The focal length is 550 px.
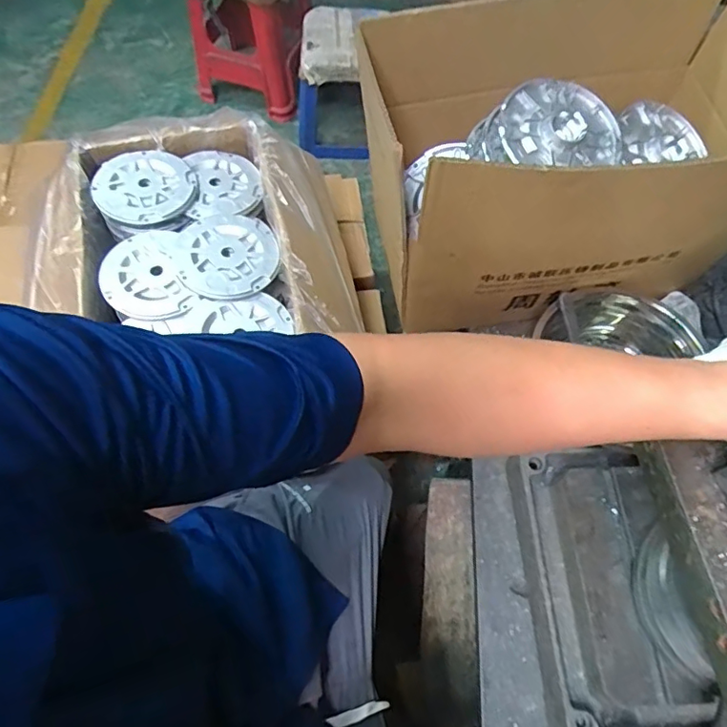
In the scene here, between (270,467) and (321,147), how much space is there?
1778 mm

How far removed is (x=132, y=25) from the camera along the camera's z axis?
6.678ft

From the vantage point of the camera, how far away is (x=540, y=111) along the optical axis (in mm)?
587

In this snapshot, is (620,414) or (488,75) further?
(488,75)

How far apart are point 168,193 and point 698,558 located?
2.414 ft

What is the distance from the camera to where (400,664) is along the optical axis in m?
1.076

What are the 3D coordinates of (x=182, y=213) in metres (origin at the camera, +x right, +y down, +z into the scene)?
(-0.251, -0.208, 0.757)

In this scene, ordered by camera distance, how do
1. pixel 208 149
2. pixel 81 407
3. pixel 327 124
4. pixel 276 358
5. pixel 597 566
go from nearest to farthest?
pixel 81 407, pixel 276 358, pixel 597 566, pixel 208 149, pixel 327 124

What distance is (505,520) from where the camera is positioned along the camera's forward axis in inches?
26.72

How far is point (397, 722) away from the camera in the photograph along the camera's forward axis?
1.024 metres

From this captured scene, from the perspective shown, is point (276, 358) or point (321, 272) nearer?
point (276, 358)

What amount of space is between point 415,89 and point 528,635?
0.694m

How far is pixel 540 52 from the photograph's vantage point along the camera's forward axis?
72.4 centimetres

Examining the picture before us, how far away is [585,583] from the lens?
1.884ft

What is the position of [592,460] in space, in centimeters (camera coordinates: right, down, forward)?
(28.1, 11.9, 66.8)

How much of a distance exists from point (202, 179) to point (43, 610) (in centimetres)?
69.2

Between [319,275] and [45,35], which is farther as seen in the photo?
[45,35]

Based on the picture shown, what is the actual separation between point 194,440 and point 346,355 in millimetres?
111

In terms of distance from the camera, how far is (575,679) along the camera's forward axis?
569mm

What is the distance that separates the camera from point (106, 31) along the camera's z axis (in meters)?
2.068

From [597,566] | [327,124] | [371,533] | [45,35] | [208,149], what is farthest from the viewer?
[45,35]

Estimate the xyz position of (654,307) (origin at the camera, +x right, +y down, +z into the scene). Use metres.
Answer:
(0.369, -0.071, 0.690)

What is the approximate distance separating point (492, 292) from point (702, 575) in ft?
1.401
